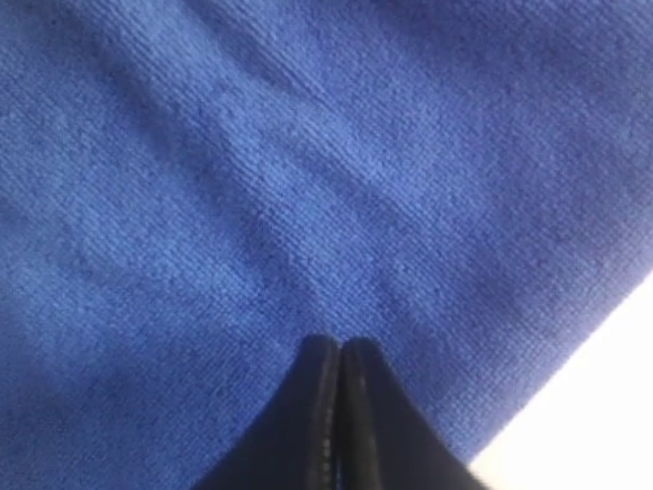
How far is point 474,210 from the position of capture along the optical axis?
0.441 ft

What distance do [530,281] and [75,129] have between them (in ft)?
0.33

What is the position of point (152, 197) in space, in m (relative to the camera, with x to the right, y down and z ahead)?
(-0.037, -0.010, 0.139)

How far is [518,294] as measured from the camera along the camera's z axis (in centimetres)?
13.4

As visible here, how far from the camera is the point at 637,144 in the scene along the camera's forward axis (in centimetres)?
12.7

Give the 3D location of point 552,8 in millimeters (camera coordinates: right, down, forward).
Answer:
(44, -46, 124)

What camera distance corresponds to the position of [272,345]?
144 mm

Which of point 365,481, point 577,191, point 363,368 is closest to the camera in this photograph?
point 365,481

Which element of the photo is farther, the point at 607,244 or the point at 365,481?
the point at 607,244

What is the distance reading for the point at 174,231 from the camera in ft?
0.46

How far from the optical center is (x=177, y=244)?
0.461 ft

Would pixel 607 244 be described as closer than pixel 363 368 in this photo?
No

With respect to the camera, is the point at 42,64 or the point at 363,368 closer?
the point at 363,368

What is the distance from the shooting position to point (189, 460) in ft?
0.49

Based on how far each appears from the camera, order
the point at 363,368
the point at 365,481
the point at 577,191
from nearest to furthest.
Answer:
the point at 365,481 → the point at 363,368 → the point at 577,191

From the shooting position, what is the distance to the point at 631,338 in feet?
0.48

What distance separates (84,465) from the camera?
0.490 ft

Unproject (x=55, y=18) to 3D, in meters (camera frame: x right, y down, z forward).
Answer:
(-0.056, -0.047, 0.134)

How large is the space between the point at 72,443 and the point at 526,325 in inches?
4.05

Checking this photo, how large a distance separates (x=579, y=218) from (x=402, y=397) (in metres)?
0.06

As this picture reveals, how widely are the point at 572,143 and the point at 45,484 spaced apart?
137mm

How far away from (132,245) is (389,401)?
0.07 m

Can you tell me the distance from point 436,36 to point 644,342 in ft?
0.27
